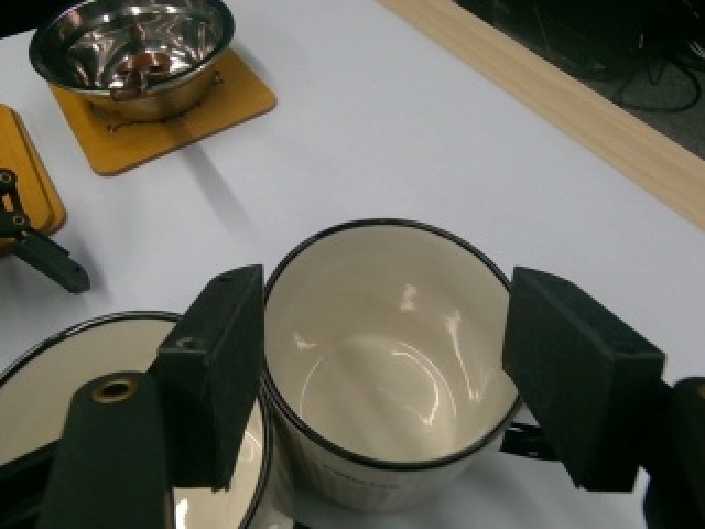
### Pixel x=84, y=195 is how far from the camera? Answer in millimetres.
That's 308 millimetres.

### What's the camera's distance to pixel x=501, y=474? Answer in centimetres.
About 21.8 centimetres.

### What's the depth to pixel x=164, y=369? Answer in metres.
0.068 metres from the camera.

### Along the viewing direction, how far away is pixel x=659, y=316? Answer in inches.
It's about 10.5 inches away.

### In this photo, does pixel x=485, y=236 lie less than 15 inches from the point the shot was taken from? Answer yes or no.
yes

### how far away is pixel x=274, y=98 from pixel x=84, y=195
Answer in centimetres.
Just about 15.1 centimetres.

